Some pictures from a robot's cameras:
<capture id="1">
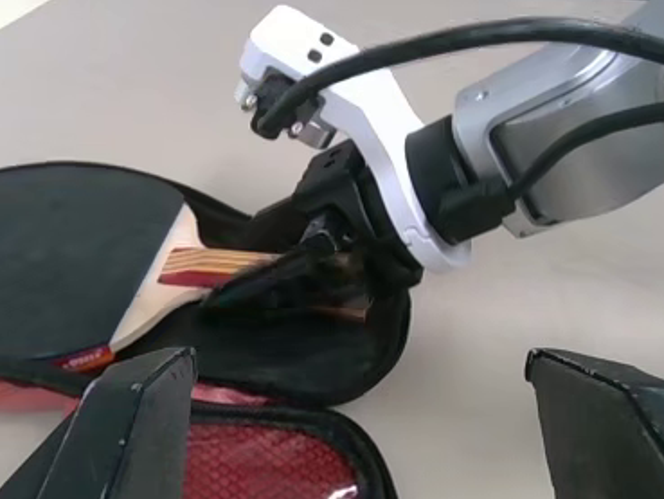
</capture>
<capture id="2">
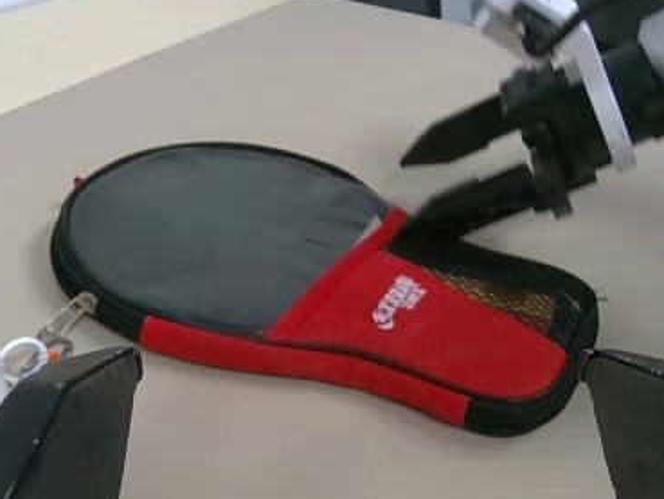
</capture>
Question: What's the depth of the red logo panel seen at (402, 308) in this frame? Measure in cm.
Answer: 32.5

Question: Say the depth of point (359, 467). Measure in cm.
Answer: 26.5

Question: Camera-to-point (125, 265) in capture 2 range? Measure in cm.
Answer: 33.0

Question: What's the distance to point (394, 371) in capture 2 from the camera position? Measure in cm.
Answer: 29.2

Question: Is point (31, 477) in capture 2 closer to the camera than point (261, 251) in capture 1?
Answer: Yes

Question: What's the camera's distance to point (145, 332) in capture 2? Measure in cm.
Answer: 30.0

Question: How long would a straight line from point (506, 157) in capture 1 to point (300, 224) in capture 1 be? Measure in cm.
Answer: 9.3

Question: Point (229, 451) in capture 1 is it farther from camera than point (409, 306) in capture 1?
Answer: No

